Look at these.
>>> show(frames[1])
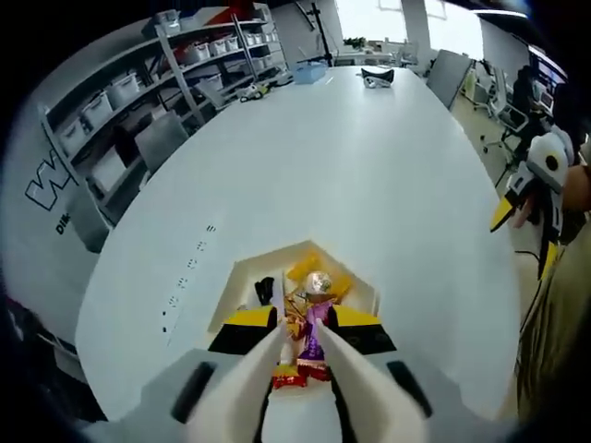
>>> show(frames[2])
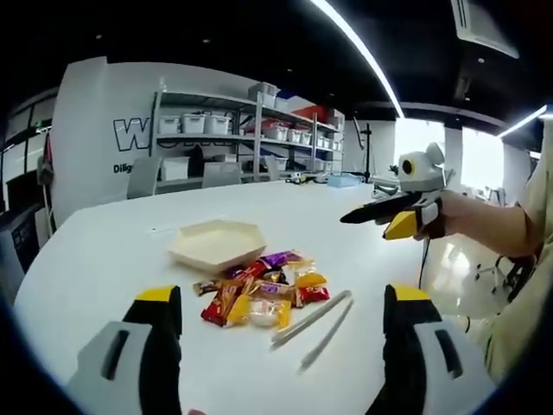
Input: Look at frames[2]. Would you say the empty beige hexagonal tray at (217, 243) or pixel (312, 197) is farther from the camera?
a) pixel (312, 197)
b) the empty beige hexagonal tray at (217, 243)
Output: a
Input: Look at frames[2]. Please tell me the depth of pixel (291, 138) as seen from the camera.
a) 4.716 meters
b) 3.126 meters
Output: b
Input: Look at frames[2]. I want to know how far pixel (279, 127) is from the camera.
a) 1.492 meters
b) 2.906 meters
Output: b
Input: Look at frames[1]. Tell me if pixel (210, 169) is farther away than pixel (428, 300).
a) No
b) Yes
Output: b
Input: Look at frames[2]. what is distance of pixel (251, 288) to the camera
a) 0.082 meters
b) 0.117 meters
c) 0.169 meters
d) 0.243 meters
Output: d
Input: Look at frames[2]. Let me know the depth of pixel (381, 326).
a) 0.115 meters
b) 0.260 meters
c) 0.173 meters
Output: c
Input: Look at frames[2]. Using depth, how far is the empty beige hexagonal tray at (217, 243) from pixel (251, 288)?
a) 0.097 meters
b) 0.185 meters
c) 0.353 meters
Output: b
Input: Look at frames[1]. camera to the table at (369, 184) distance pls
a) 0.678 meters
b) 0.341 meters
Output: b
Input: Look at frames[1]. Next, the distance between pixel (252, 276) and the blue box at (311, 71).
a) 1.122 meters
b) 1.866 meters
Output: a
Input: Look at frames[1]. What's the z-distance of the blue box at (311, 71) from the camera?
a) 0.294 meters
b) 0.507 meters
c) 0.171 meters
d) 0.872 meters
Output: d
